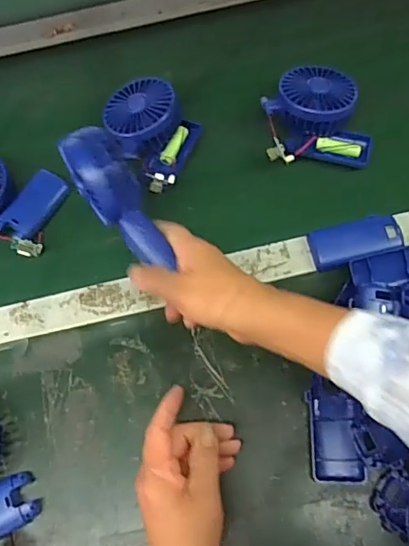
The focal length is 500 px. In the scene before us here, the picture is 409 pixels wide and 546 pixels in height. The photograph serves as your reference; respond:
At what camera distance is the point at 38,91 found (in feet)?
2.136

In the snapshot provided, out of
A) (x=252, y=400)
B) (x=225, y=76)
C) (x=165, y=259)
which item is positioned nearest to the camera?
(x=165, y=259)

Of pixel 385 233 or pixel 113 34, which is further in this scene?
pixel 113 34

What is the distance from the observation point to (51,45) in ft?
2.120

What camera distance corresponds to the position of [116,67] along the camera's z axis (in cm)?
64.1

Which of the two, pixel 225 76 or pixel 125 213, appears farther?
pixel 225 76

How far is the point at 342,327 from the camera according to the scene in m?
0.353

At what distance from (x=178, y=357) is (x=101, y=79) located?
38.0cm

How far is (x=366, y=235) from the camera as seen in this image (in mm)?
494

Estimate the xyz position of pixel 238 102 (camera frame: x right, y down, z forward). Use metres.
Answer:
(0.042, -0.212, 0.620)

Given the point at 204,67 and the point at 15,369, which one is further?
the point at 204,67

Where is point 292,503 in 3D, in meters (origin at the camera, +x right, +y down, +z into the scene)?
(0.077, 0.202, 0.448)

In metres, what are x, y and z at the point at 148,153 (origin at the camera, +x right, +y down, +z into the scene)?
(-0.065, -0.138, 0.574)

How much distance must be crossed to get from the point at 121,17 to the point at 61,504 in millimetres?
576

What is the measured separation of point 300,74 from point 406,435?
1.292ft

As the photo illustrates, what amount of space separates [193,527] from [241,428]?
4.35 inches

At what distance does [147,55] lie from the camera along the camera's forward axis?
0.636 metres

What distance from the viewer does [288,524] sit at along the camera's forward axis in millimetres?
443

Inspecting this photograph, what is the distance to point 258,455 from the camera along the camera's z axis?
1.518 ft

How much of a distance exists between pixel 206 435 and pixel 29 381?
0.192 metres

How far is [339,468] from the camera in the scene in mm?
441

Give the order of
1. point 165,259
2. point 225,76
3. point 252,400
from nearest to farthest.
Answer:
point 165,259 → point 252,400 → point 225,76

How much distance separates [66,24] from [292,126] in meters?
0.331
